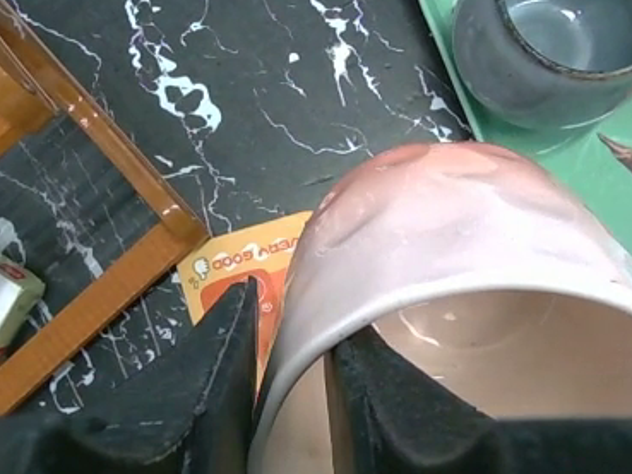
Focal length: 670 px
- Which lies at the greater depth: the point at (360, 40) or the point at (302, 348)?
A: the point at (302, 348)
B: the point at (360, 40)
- B
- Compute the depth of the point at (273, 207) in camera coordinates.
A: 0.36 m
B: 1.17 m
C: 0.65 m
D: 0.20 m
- A
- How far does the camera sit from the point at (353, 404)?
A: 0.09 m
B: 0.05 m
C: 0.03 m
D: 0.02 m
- A
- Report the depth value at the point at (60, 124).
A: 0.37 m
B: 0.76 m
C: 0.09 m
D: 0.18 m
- A
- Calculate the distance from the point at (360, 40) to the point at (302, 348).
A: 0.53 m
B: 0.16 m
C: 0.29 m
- C
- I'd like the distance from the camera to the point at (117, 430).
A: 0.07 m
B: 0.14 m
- A
